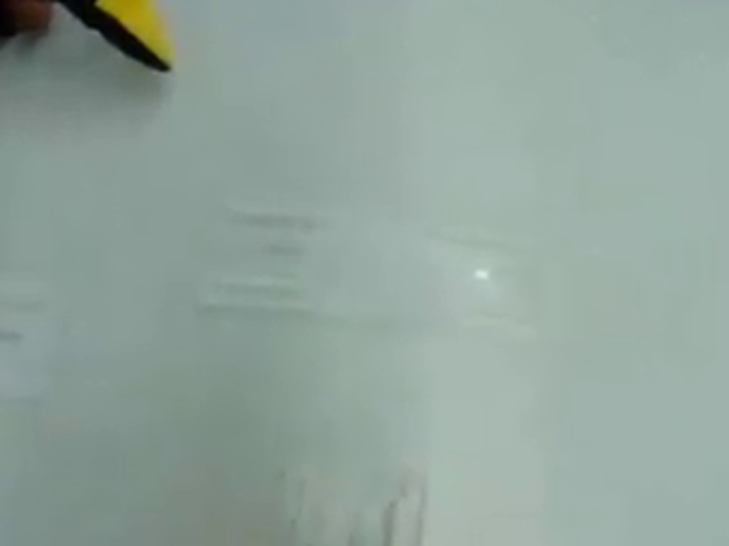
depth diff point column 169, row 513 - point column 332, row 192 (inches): -1.9
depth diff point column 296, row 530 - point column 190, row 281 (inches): -1.2
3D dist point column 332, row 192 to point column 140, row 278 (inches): 2.7
